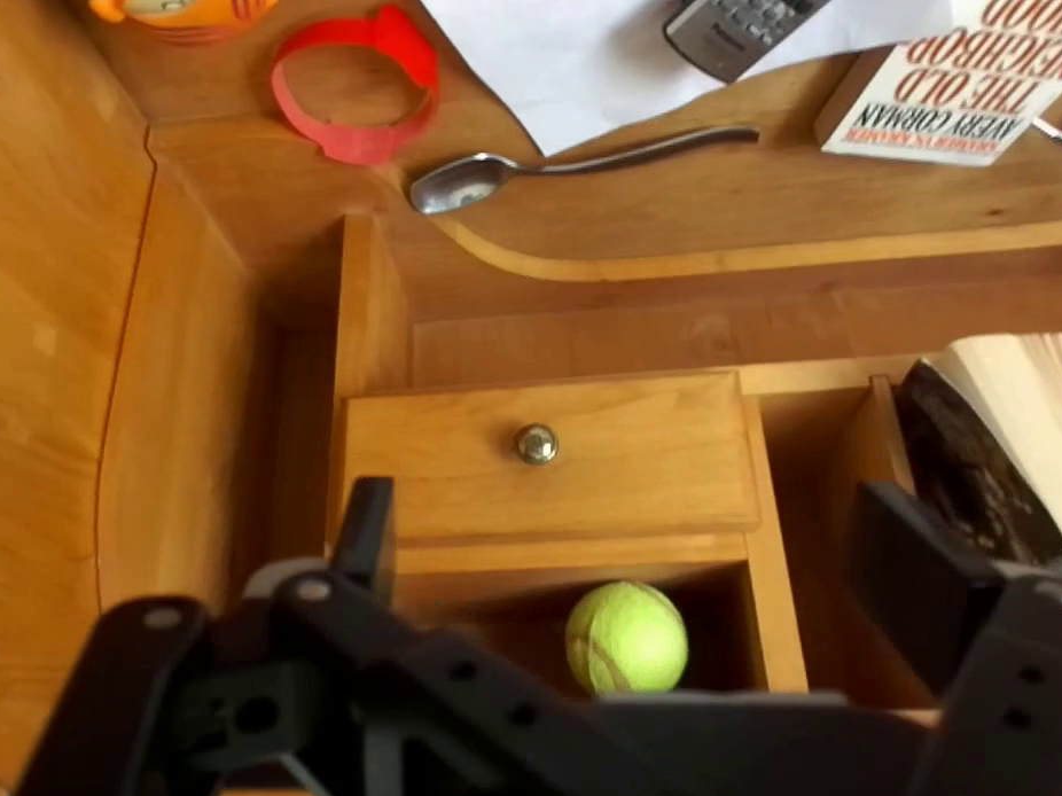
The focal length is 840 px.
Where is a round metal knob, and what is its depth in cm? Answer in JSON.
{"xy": [537, 445], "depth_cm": 40.4}
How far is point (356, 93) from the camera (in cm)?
43.9
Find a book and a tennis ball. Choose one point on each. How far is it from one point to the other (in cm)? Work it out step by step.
Book: pixel (939, 99), depth ≈ 43.8 cm
Tennis ball: pixel (623, 629), depth ≈ 41.0 cm
Offset in the image plane ≈ 31.8 cm
Depth offset = 43.8 - 41.0 = 2.8 cm
Distance = √(offset in the image plane² + depth offset²) = √(31.8² + 2.8²) = 31.9 cm
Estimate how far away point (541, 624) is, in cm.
51.0
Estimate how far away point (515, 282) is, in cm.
58.7
